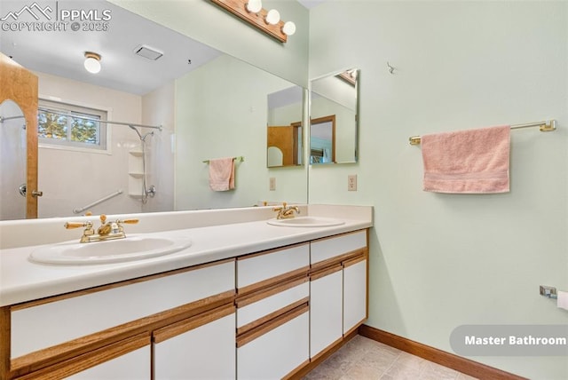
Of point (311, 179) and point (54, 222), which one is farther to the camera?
point (311, 179)

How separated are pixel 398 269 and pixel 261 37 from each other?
1.85 metres

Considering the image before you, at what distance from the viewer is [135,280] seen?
0.78 m

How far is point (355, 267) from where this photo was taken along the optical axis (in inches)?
69.6

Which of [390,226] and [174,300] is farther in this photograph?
[390,226]

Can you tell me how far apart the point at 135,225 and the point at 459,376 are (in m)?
1.90

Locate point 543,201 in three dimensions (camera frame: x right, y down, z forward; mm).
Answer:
(1280, 55, 1354)

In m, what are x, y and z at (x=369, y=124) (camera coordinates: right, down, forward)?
(0.60, -0.46, 1.94)

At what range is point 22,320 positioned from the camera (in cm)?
61

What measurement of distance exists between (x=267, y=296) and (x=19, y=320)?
0.78 meters

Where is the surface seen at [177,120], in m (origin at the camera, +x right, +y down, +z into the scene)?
(-0.57, -0.37, 1.46)

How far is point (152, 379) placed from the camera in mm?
813

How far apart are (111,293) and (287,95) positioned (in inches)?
71.8

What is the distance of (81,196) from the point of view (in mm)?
1155

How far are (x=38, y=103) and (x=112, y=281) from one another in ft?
2.71

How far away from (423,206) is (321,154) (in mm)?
834

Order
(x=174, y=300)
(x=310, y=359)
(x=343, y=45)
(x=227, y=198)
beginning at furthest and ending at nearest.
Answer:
(x=343, y=45)
(x=227, y=198)
(x=310, y=359)
(x=174, y=300)

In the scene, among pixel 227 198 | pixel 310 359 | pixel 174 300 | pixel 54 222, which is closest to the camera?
pixel 174 300

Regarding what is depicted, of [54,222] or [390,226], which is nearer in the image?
[54,222]

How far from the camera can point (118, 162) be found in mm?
1237

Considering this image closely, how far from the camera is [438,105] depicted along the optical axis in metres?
1.65

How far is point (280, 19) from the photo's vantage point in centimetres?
203

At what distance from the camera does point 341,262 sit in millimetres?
1632
